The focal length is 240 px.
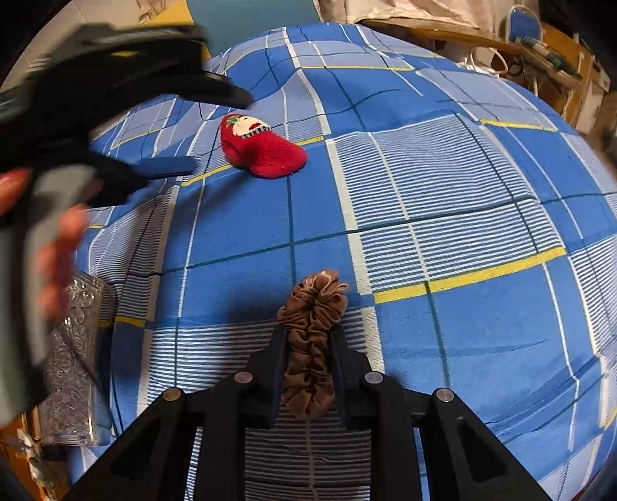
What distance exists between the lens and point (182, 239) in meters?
0.197

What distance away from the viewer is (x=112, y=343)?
0.539ft

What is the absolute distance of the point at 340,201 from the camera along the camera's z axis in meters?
0.168

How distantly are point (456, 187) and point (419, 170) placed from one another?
32mm

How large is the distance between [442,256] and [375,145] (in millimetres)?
116

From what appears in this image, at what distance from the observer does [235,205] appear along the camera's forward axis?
0.641 feet

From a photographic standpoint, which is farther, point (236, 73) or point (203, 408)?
point (236, 73)

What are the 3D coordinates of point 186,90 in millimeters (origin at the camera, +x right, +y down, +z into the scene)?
(-61, -91, 83)

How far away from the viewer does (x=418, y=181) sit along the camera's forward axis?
157 mm

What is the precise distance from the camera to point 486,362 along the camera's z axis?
0.098 m

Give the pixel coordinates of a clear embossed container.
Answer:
[73, 366]

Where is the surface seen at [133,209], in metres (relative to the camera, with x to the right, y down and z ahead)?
(-0.233, -0.081, 0.251)

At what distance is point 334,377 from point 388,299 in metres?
0.061

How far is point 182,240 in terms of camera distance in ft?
0.643

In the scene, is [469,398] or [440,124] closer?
[469,398]

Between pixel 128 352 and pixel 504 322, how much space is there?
28.6 centimetres

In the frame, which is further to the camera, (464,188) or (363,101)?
(363,101)

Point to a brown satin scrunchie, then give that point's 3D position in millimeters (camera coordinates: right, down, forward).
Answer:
[312, 339], at (3, 34, 111)

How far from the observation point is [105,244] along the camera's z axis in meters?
0.242
